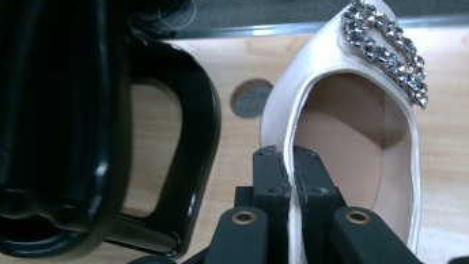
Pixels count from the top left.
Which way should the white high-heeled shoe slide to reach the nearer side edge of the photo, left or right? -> right
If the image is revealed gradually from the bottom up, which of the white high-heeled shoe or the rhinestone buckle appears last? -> the rhinestone buckle
